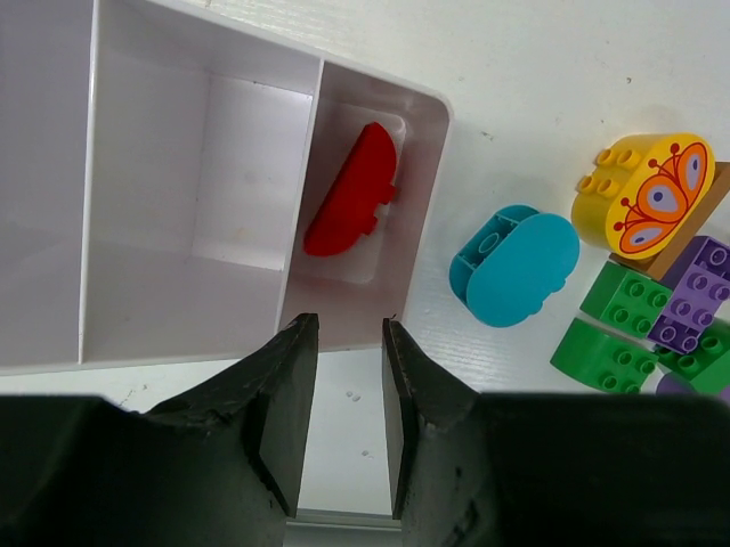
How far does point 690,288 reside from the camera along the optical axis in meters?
0.24

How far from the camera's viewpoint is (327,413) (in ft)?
0.86

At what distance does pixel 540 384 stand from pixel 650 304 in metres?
0.08

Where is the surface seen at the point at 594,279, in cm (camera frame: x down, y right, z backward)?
(0.1, 13.1, -25.4)

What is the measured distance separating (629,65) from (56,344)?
271 millimetres

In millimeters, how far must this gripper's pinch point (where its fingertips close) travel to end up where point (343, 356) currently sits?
106

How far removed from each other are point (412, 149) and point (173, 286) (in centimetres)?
11.7

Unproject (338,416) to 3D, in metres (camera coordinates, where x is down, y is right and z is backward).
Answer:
(0.081, -0.016, -0.262)

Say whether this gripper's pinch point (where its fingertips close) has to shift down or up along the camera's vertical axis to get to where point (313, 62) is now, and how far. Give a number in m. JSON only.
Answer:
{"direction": "up", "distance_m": 0.079}

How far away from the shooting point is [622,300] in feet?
0.78

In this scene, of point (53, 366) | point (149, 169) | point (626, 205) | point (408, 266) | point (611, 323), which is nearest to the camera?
point (53, 366)

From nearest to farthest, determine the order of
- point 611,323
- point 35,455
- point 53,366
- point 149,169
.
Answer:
point 35,455 < point 53,366 < point 149,169 < point 611,323

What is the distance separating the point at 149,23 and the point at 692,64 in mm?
253

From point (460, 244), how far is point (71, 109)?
0.20 meters

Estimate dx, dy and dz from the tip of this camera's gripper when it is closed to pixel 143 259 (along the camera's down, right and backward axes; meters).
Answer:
(-0.023, -0.070, -0.003)

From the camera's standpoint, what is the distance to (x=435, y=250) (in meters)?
0.24

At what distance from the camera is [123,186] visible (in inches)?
4.91

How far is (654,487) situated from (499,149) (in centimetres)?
21.9

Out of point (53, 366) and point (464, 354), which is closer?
point (53, 366)

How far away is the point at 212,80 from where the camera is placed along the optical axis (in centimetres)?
20.0

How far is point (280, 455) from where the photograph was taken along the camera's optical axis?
3.54 inches

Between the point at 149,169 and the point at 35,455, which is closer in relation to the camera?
the point at 35,455

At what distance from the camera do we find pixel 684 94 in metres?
0.23

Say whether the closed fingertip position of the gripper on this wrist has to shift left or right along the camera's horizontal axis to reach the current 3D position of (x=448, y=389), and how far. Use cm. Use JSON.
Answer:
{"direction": "right", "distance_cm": 2.2}

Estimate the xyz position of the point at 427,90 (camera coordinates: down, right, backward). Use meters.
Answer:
(-0.061, 0.020, -0.145)

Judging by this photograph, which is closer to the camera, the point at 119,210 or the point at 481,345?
the point at 119,210

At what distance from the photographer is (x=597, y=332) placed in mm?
248
